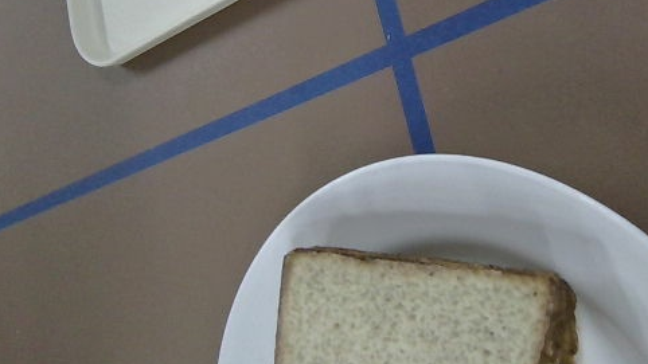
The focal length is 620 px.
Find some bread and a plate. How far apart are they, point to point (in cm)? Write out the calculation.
Bread: at (417, 341), depth ≈ 21.0 cm
Plate: at (645, 288), depth ≈ 19.0 cm
Offset across the image ≈ 7.3 cm
Depth offset = 21.0 − 19.0 = 2.0 cm
Straight-line distance = √(offset across the image² + depth offset²) = √(7.3² + 2.0²) = 7.6 cm
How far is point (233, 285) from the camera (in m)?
0.32
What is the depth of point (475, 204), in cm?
22.1
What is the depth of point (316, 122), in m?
0.30
